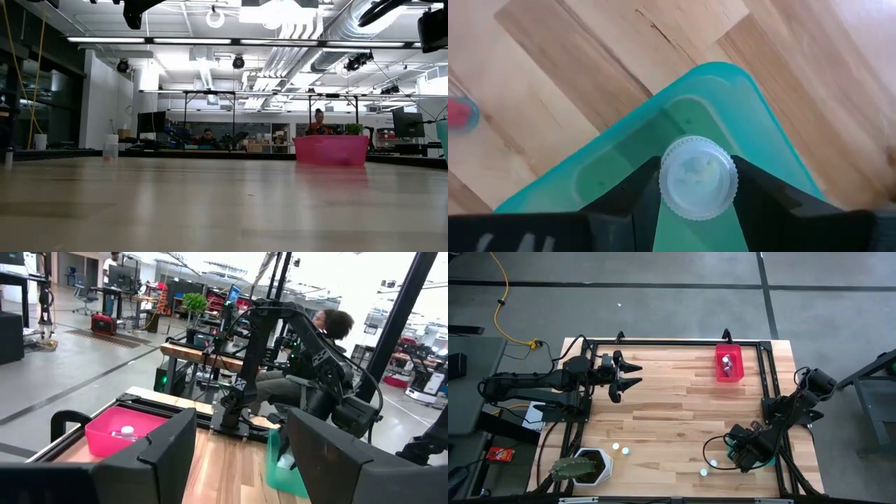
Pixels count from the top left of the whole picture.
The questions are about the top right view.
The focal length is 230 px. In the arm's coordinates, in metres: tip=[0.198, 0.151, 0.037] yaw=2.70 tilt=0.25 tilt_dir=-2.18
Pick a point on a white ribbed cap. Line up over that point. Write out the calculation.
White ribbed cap: at (698, 177)
Going straight down, the gripper lands at: (698, 164)
Error right in the picture ≈ -0.004 m
Error up in the picture ≈ 0.001 m
Picture right, in the arm's axes = (cos(yaw), sin(yaw)) = (cos(2.70), sin(2.70)) = (-0.904, 0.427)
Picture up, in the arm's axes = (-sin(yaw), cos(yaw)) = (-0.427, -0.904)
Move = error right × picture right + error up × picture up = -0.004 × (-0.904, 0.427) + 0.001 × (-0.427, -0.904) = (0.003, -0.003) m
Target = tip + move = (0.198, 0.151) + (0.003, -0.003) = (0.201, 0.148) m
Distance to move = √(0.003² + (-0.003)²) = 0.004 m
Already lined up (within 0.02 m)? 0.004 < 0.02, so yes
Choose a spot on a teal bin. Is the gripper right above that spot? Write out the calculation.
Teal bin: at (724, 74)
Going straight down, the gripper lands at: (698, 164)
Error right in the picture ≈ 0.024 m
Error up in the picture ≈ 0.049 m
Picture right, in the arm's axes = (cos(yaw), sin(yaw)) = (cos(2.70), sin(2.70)) = (-0.904, 0.427)
Picture up, in the arm's axes = (-sin(yaw), cos(yaw)) = (-0.427, -0.904)
Move = error right × picture right + error up × picture up = 0.024 × (-0.904, 0.427) + 0.049 × (-0.427, -0.904) = (-0.043, -0.034) m
Target = tip + move = (0.198, 0.151) + (-0.043, -0.034) = (0.155, 0.117) m
Distance to move = √((-0.043)² + (-0.034)²) = 0.055 m
Lined up (within 0.02 m)? 0.055 ≥ 0.02, so no
